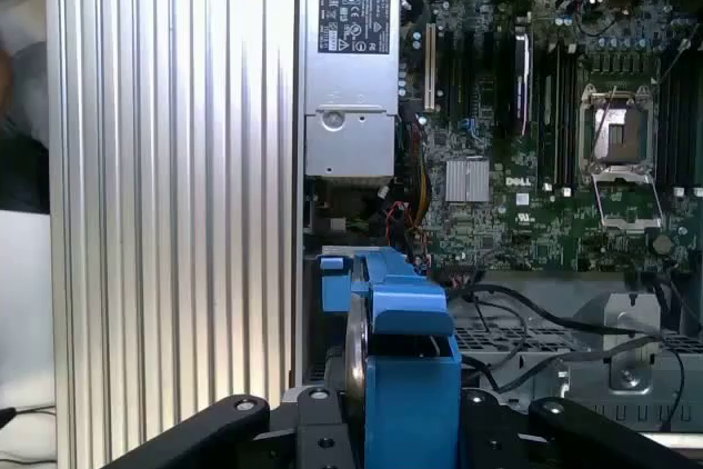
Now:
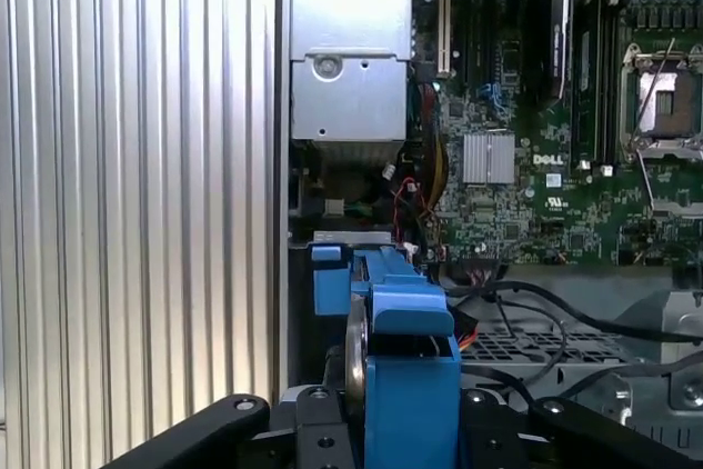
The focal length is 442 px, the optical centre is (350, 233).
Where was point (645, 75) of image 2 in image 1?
[600, 110]
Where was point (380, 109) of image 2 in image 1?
[373, 152]
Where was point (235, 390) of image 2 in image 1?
[252, 376]
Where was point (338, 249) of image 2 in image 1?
[341, 260]
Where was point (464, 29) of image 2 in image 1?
[447, 71]
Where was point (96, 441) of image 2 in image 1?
[132, 423]
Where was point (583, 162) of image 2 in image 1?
[546, 185]
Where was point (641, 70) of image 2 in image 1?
[596, 107]
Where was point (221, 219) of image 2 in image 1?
[240, 230]
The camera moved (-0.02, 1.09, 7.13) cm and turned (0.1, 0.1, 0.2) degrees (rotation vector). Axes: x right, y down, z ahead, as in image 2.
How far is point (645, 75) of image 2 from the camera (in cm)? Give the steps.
In image 1: (600, 110)
Lens distortion: small
With the camera's turn undone = (600, 110) rotated by (-0.1, -0.1, -0.2) degrees = (598, 110)
Parallax in x = 598 - 645 = -47 px
Pixels from centre = 598 - 350 = 248 px
Depth = (focal length × move right - pixels from centre × move ahead) / parallax = (442 × (-0.02) - 248 × 7.13) / (-47) = (-8.84 - 1768.24) / (-47) = -1777.08 / (-47) = 37.8 cm
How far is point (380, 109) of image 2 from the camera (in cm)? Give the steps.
In image 1: (373, 152)
Lens distortion: small
With the camera's turn undone = (373, 152) rotated by (-0.1, -0.1, -0.2) degrees = (372, 153)
Parallax in y = 153 - 109 = 44 px
Pixels from centre = 153 - 233 = -80 px
Depth = (focal length × move down - pixels from centre × move ahead) / parallax = (442 × 1.09 - (-80) × 7.13) / 44 = (481.78 - (-570.4)) / 44 = 1052.18 / 44 = 23.9 cm
